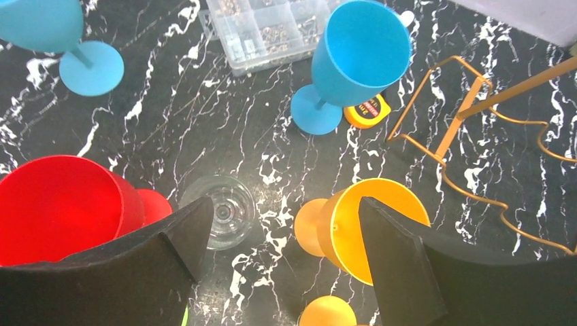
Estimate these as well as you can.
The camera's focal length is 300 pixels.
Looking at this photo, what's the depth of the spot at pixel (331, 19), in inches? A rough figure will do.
10 inches
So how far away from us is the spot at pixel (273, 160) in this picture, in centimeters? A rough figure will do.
39 centimeters
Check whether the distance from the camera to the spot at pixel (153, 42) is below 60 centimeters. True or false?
true
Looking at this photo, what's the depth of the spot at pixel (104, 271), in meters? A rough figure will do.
0.07 meters
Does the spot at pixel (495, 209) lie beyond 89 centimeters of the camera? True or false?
false
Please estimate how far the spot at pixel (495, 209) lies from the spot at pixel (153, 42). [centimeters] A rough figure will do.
54 centimeters
